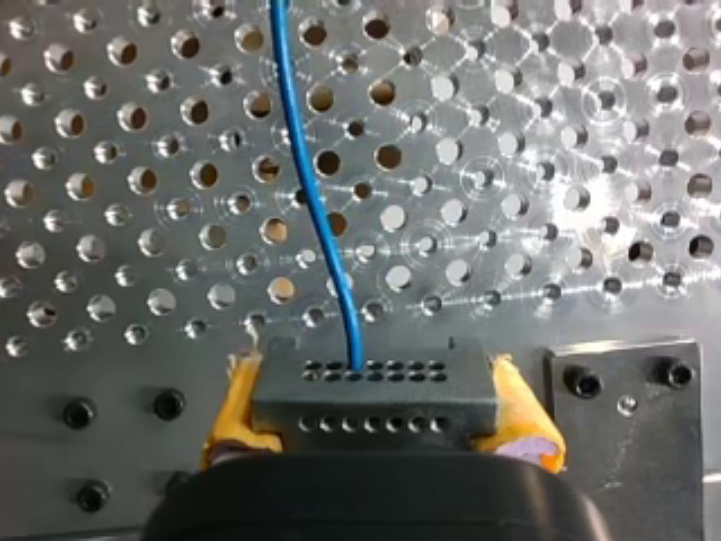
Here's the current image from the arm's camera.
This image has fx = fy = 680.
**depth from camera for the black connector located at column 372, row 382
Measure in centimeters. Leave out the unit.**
11.5

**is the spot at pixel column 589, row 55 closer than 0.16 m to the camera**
Nope

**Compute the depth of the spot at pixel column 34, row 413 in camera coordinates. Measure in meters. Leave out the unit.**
0.231

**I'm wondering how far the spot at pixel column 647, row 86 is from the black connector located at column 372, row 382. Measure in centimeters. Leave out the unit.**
15.8

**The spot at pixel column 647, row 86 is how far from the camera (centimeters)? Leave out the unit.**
21.9

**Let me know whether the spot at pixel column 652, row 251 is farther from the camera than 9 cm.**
Yep

